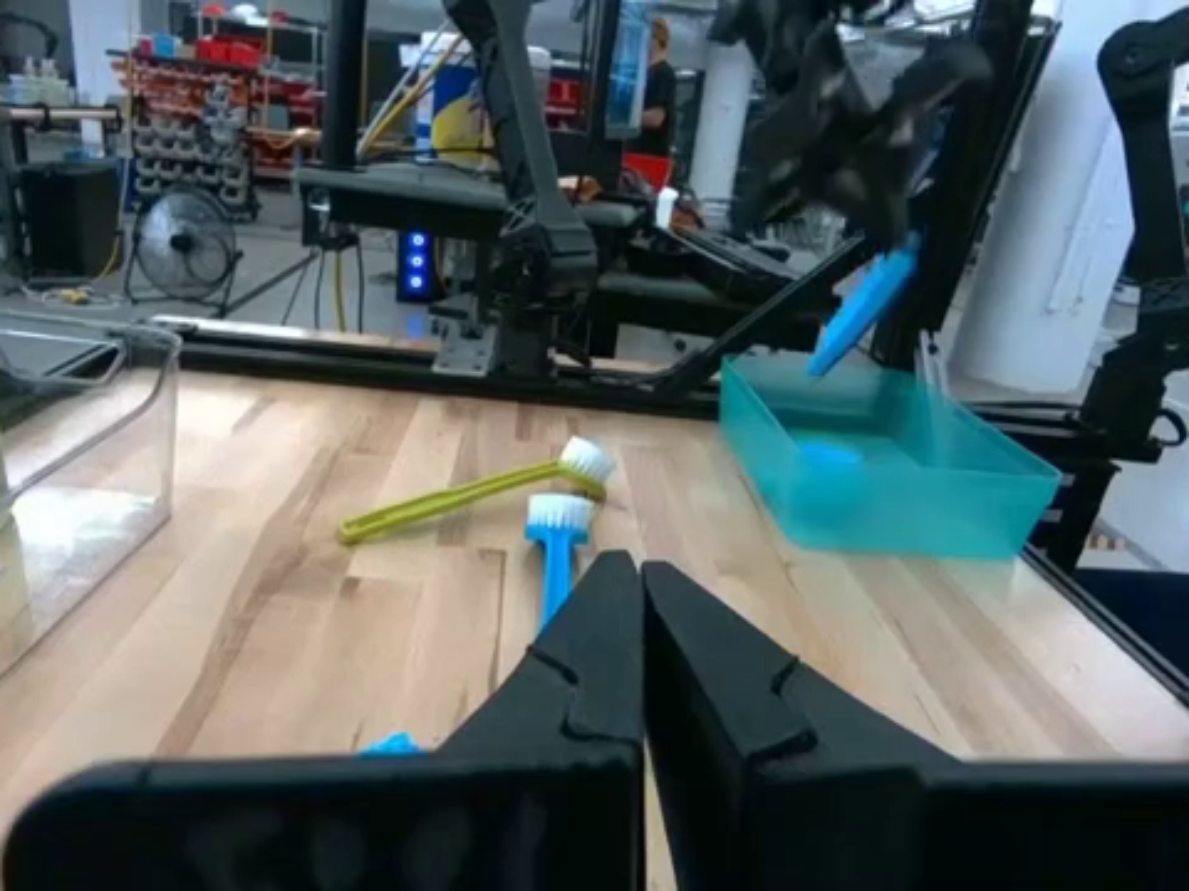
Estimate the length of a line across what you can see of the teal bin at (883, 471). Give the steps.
Physical size ≈ 22.6 cm
Opposite edges: (731, 448), (1055, 471)
Apparent size = √((1055 - 731)² + (471 - 448)²) = 325 px
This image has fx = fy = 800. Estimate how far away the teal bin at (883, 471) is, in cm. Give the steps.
Distance from the camera = focal length · physical size / apparent size = 800 · 22.6 / 325 = 55.6 cm
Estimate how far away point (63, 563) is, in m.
0.38
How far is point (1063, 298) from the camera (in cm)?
344.6
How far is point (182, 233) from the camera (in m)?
3.21
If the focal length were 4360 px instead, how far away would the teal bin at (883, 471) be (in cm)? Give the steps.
Distance from the camera = focal length · physical size / apparent size = 4360 · 22.6 / 325 = 303.2 cm
